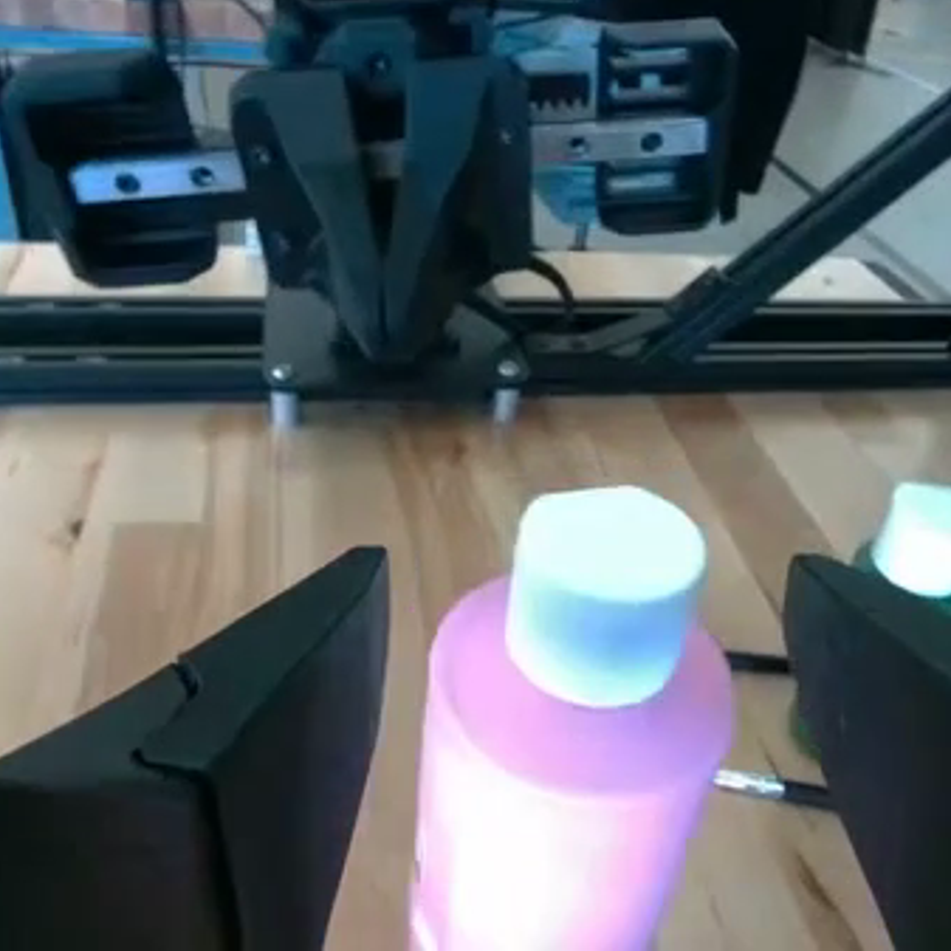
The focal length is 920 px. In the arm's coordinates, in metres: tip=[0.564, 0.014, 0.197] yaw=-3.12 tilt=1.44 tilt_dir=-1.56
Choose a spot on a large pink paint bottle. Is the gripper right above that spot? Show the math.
Large pink paint bottle: at (562, 712)
Where the gripper would land: (568, 818)
Offset right in the picture ≈ -0.001 m
Offset up in the picture ≈ 0.011 m
Picture right, in the arm's axes = (cos(yaw), sin(yaw)) = (cos(-3.12), sin(-3.12)) = (-1.000, -0.022)
Picture up, in the arm's axes = (-sin(yaw), cos(yaw)) = (0.022, -1.000)
Move = offset right × picture right + offset up × picture up = -0.001 × (-1.000, -0.022) + 0.011 × (0.022, -1.000) = (0.001, -0.011) m
New position = tip + move = (0.564, 0.014) + (0.001, -0.011) = (0.565, 0.003) m
Length of the move = √(0.001² + (-0.011)²) = 0.011 m
Lined up (within 0.02 m)? 0.011 < 0.02, so yes
